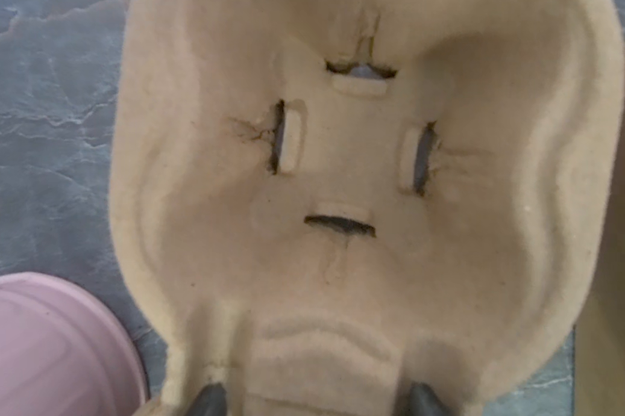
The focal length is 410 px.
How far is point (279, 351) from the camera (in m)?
0.088
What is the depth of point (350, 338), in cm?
8.8
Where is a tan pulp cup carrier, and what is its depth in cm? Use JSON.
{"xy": [370, 112], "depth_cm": 13.0}
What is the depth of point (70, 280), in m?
0.153
